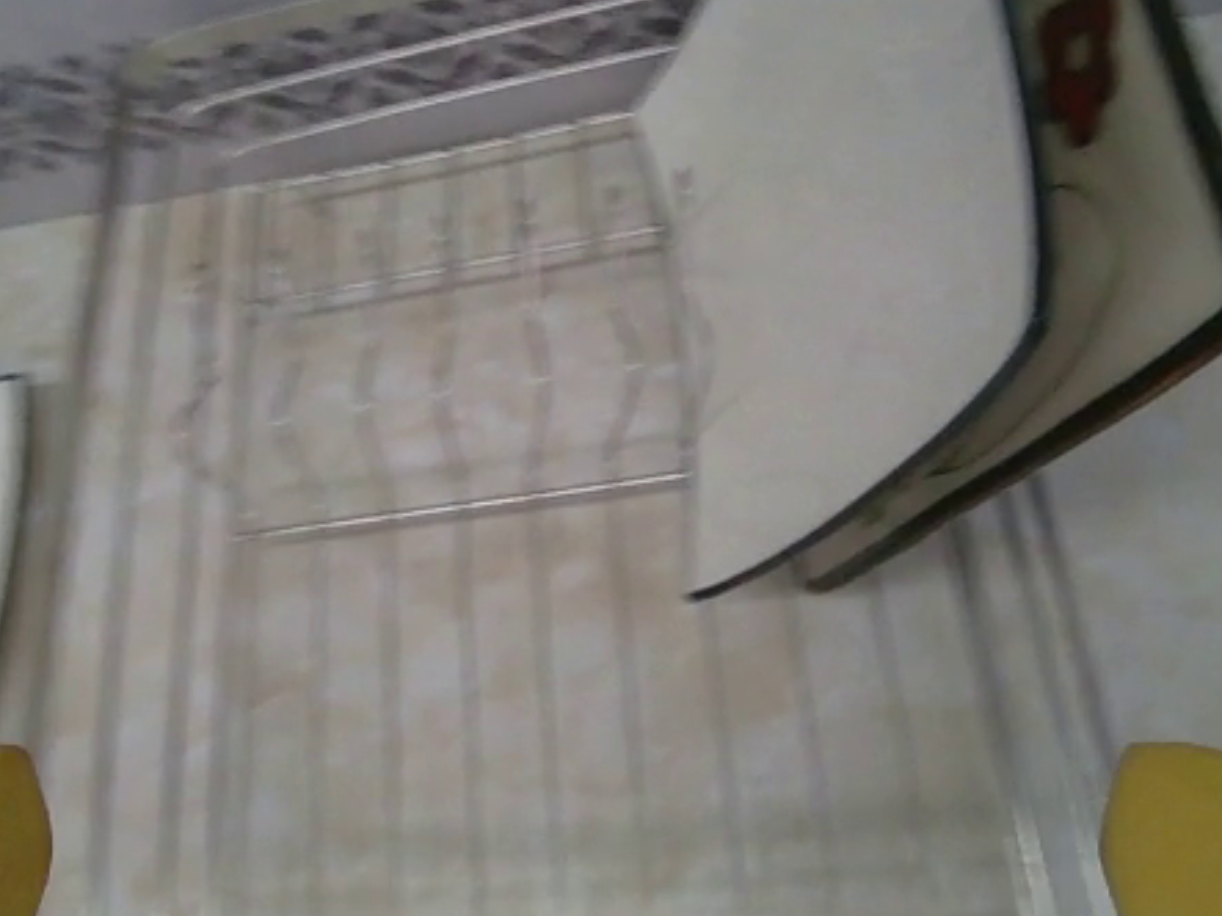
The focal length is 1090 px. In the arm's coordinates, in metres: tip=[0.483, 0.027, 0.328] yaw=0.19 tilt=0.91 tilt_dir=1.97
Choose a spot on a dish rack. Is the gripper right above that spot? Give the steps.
Dish rack: pixel (406, 757)
Spot straight below the gripper: (807, 866)
Offset right in the image: about -0.149 m
Offset up in the image: about 0.042 m
Image right, in the arm's axes = (cos(yaw), sin(yaw)) = (cos(0.19), sin(0.19)) = (0.982, 0.189)
Image up, in the arm's axes = (-sin(yaw), cos(yaw)) = (-0.189, 0.982)
Move = offset right * image right + offset up * image up = -0.149 * (0.982, 0.189) + 0.042 * (-0.189, 0.982) = (-0.154, 0.013) m
Goal = tip + move = (0.483, 0.027) + (-0.154, 0.013) = (0.329, 0.040) m
Distance to move = sqrt((-0.154)^2 + 0.013^2) = 0.155 m
Lined up (within 0.02 m)? 0.155 >= 0.02, so no
